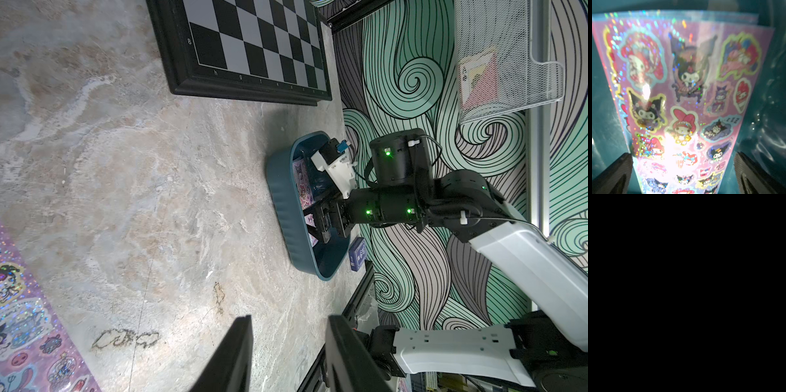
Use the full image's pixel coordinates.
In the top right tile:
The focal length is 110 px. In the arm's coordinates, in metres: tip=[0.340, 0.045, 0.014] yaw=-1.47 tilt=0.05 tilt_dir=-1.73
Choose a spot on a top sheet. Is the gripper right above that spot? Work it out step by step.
Top sheet: pixel (682, 83)
Spot straight below the gripper: (681, 158)
Error right in the image ~ 0.000 m
Error up in the image ~ 0.066 m
Image right, in the arm's axes = (cos(yaw), sin(yaw)) = (cos(-1.47), sin(-1.47)) = (0.101, -0.995)
Image up, in the arm's axes = (-sin(yaw), cos(yaw)) = (0.995, 0.101)
Move = error right * image right + error up * image up = 0.000 * (0.101, -0.995) + 0.066 * (0.995, 0.101) = (0.066, 0.007) m
Goal = tip + move = (0.340, 0.045) + (0.066, 0.007) = (0.406, 0.052) m
Length of the move = sqrt(0.066**2 + 0.007**2) = 0.066 m
Lined up (within 0.02 m)? 0.066 >= 0.02, so no
